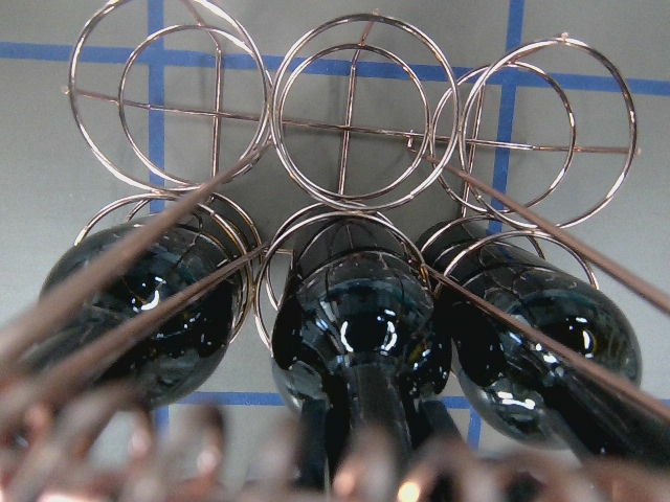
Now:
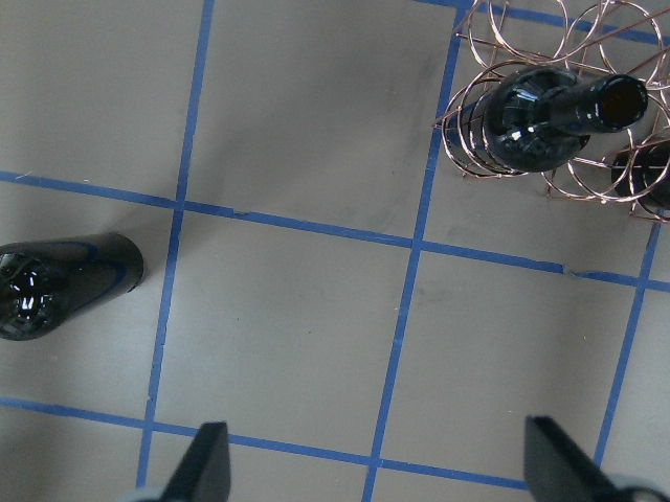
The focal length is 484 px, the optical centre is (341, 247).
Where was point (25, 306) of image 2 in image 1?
out of view
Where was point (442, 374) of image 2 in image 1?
out of view
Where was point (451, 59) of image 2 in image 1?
[157, 139]
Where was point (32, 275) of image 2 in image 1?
out of view
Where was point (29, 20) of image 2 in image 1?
out of view
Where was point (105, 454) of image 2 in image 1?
out of view
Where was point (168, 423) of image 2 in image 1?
out of view
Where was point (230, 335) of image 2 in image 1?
out of view
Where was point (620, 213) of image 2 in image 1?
hidden
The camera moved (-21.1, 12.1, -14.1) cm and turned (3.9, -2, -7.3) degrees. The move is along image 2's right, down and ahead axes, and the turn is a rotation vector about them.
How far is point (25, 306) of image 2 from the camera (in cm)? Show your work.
Same point in image 1: out of view, so can't triangulate
Depth by eye: about 33.2 cm
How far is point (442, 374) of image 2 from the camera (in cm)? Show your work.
Same point in image 1: out of view, so can't triangulate
Depth by eye: about 51.0 cm
